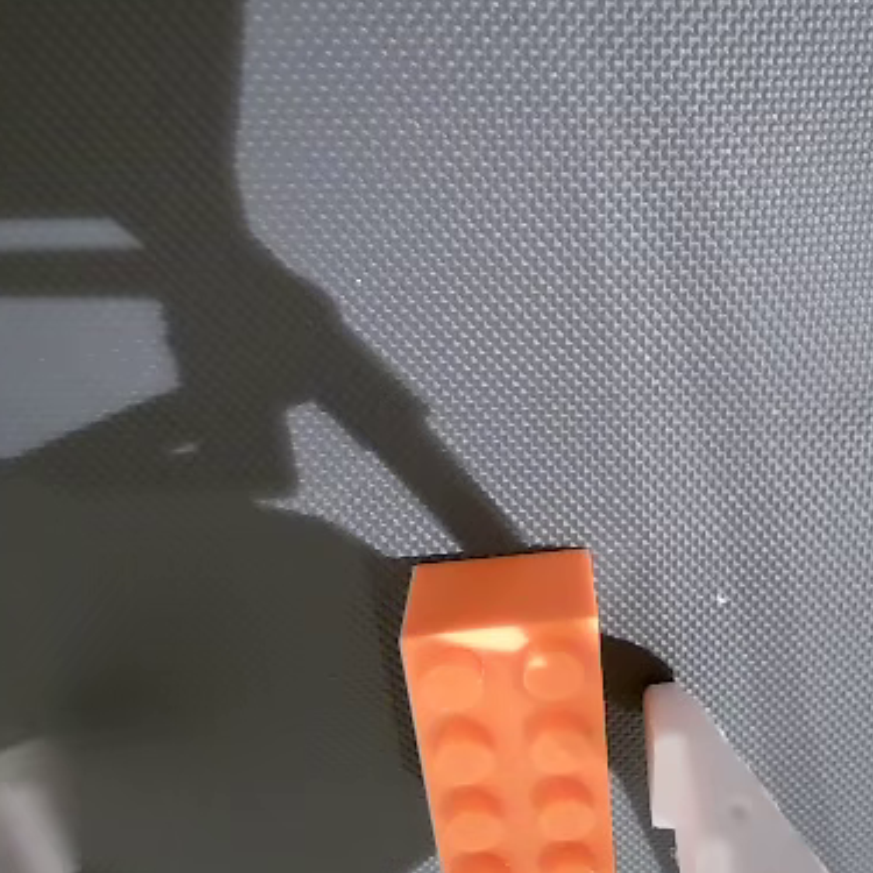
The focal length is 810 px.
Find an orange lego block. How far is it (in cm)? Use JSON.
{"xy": [501, 664], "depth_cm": 6.4}
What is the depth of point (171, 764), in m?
0.079
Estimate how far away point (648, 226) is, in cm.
6.1
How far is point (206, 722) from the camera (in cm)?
7.7
